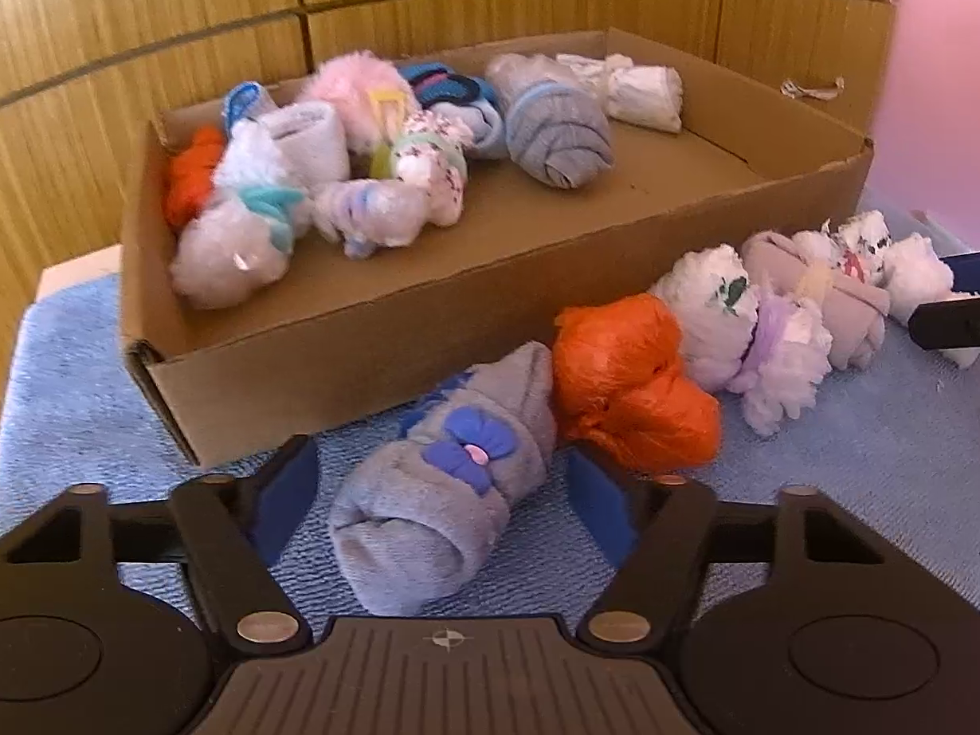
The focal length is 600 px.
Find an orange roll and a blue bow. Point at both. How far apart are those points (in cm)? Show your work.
Orange roll: pixel (633, 380), depth ≈ 14.9 cm
Blue bow: pixel (480, 430), depth ≈ 13.5 cm
Offset in the image plane ≈ 4.2 cm
Depth offset = 14.9 − 13.5 = 1.4 cm
Straight-line distance = √(offset in the image plane² + depth offset²) = √(4.2² + 1.4²) = 4.4 cm
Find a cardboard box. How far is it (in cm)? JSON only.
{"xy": [370, 324], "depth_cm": 16.2}
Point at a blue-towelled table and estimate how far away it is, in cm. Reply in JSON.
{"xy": [75, 412], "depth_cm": 18.9}
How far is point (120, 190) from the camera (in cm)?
35.5
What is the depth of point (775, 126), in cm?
26.4
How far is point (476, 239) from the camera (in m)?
0.252
